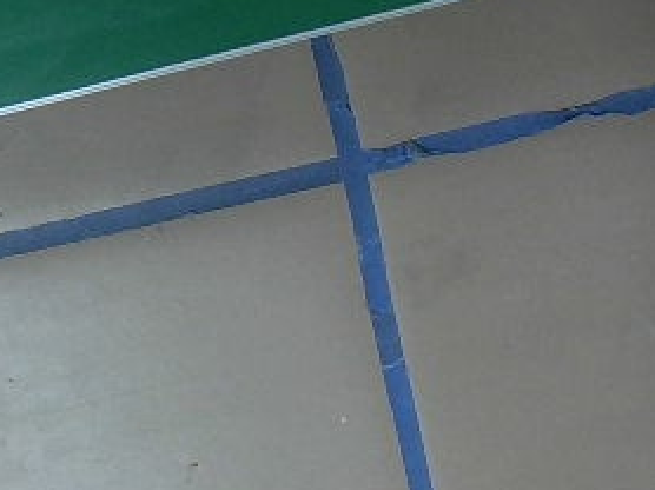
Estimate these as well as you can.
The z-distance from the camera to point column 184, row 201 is 455 mm.
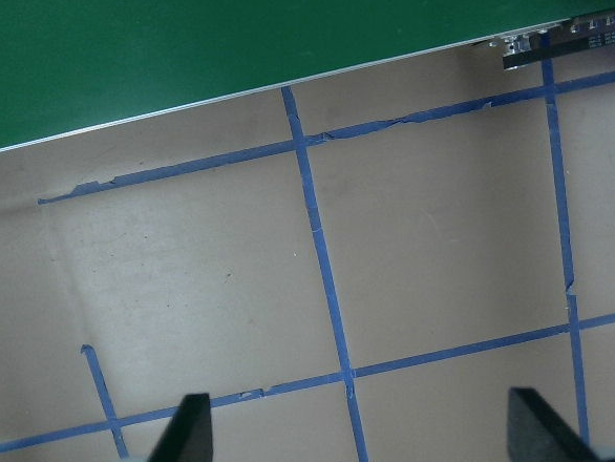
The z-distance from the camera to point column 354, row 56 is 366 mm.
